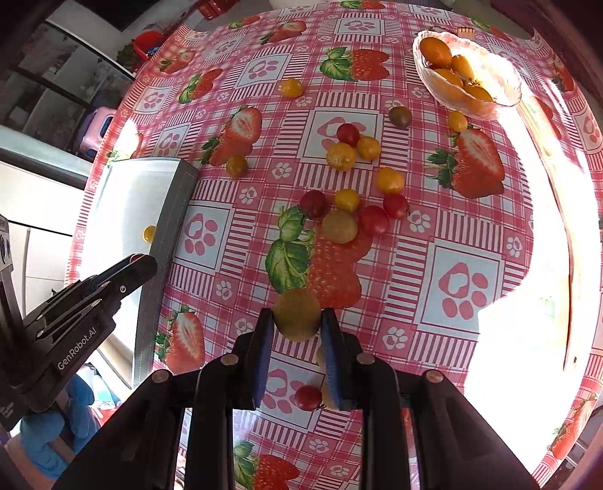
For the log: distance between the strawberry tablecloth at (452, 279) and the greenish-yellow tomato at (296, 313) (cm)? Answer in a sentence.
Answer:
The distance from the strawberry tablecloth at (452, 279) to the greenish-yellow tomato at (296, 313) is 13.0 cm.
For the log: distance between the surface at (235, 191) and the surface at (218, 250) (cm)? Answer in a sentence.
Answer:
The distance from the surface at (235, 191) to the surface at (218, 250) is 6.3 cm.
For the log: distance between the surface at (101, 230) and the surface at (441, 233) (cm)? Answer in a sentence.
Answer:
The distance from the surface at (101, 230) to the surface at (441, 233) is 47.3 cm.
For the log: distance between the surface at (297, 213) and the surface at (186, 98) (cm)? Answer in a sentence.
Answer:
The distance from the surface at (297, 213) to the surface at (186, 98) is 30.6 cm.
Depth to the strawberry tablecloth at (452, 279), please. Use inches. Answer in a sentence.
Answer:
In this image, the depth of the strawberry tablecloth at (452, 279) is roughly 6.0 in.
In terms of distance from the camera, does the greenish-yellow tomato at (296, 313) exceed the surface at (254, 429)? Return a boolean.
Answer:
False
